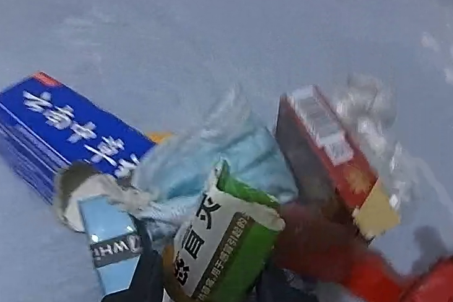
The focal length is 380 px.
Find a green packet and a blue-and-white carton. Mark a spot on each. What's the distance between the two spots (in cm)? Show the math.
Green packet: at (223, 248), depth: about 11.8 cm
Blue-and-white carton: at (41, 125), depth: about 18.8 cm
Offset across the image: about 10.5 cm
Depth offset = 18.8 - 11.8 = 7.0 cm
Distance = sqrt(offset across the image^2 + depth offset^2) = sqrt(10.5^2 + 7.0^2) = 12.6 cm
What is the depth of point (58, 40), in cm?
30.9
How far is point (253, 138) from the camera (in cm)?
19.9
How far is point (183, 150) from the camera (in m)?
0.179
